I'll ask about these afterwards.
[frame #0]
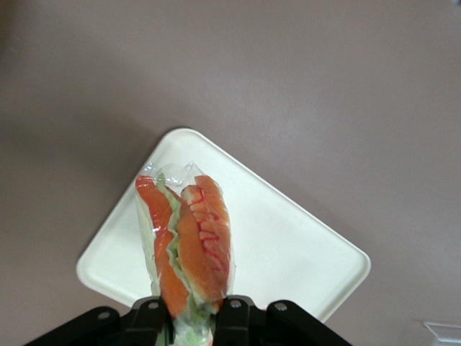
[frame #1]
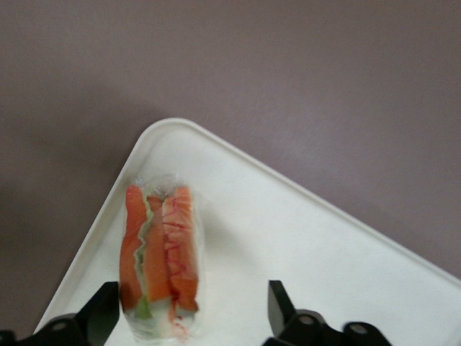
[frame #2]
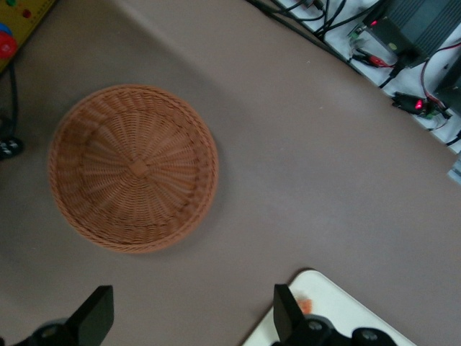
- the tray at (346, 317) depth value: 22.3 inches
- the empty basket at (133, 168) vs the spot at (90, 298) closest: the spot at (90, 298)
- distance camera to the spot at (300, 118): 21.7 inches
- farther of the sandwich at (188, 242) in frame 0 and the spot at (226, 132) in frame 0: the spot at (226, 132) in frame 0
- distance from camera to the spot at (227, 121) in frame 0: 14.3 inches
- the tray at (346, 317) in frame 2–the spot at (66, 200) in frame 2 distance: 23.0 inches
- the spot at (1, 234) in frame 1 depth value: 9.5 inches
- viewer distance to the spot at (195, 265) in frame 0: 5.4 inches
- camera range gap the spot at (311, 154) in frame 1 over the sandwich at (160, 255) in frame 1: 3.5 inches
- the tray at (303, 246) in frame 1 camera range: 10.1 inches
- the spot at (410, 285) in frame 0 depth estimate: 18.7 inches
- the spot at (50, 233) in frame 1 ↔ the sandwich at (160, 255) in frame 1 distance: 5.7 inches
